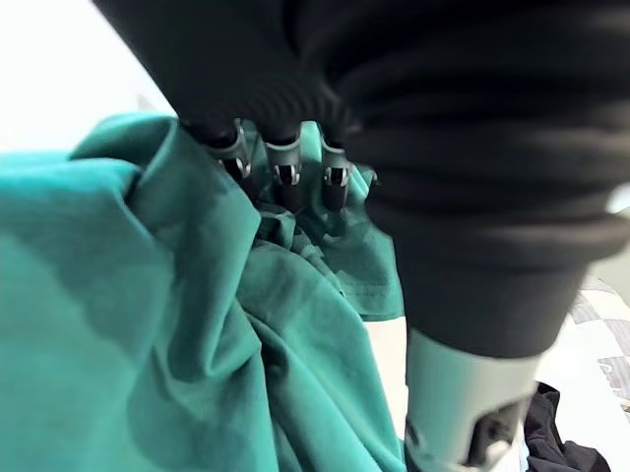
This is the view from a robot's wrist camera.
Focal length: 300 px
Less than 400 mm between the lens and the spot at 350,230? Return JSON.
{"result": true}
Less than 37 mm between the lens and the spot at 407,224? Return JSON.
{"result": false}
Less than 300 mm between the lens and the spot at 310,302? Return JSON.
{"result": true}
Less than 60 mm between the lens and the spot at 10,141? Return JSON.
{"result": false}
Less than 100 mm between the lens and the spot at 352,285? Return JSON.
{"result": false}
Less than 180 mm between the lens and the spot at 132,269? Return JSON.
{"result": true}
